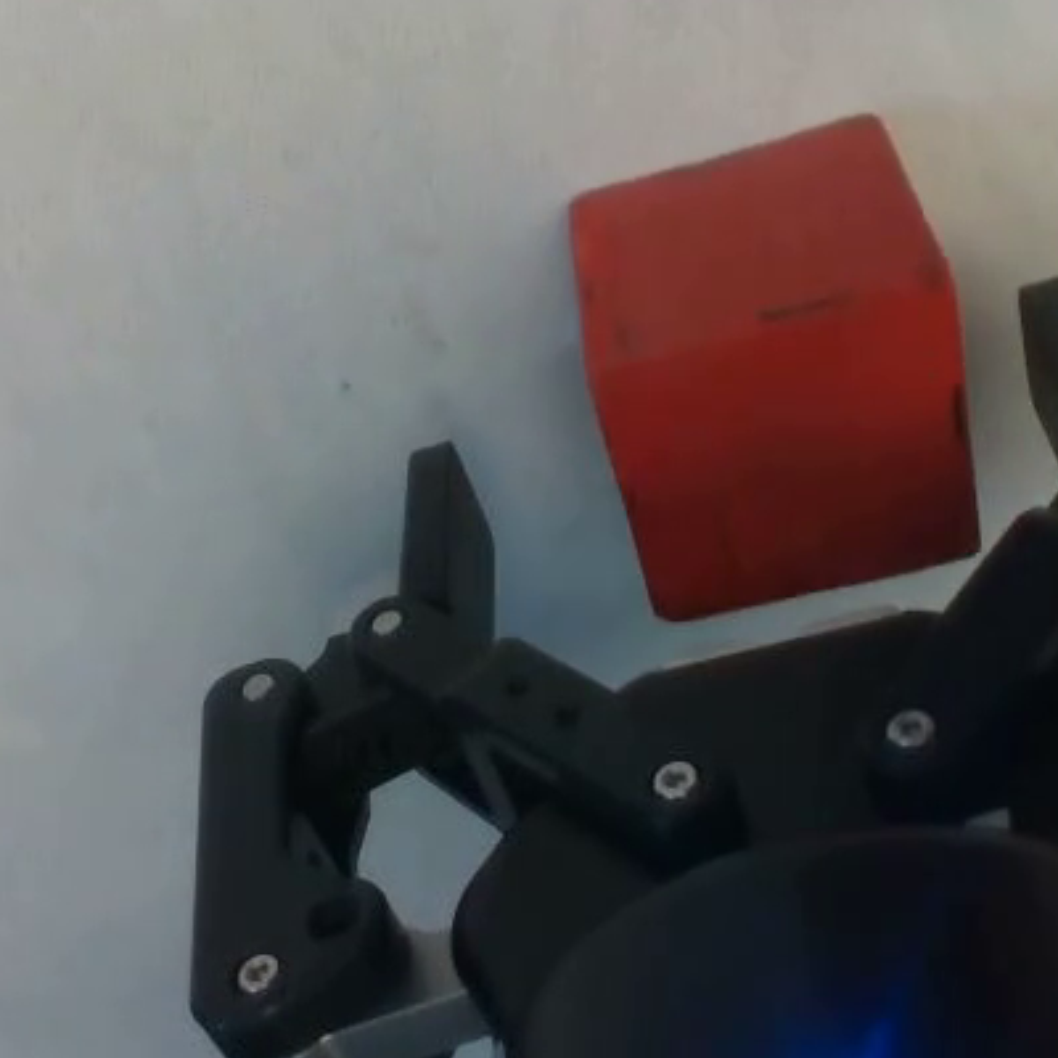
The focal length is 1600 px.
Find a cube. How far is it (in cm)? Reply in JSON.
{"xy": [776, 361], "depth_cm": 21.1}
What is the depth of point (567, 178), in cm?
24.8
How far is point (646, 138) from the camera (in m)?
0.24
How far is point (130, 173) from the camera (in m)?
0.24
